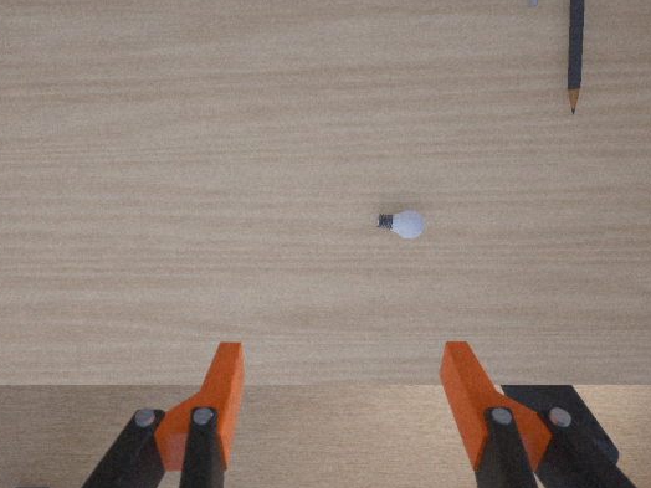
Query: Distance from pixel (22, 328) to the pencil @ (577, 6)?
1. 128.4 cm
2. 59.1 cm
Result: 2
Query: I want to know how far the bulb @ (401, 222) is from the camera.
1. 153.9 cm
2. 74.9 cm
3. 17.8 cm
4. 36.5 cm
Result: 4
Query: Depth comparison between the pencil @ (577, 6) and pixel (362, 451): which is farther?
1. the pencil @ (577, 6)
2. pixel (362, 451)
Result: 2
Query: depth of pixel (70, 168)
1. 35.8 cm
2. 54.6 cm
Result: 1
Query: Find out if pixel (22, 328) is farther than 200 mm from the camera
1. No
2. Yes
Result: 2
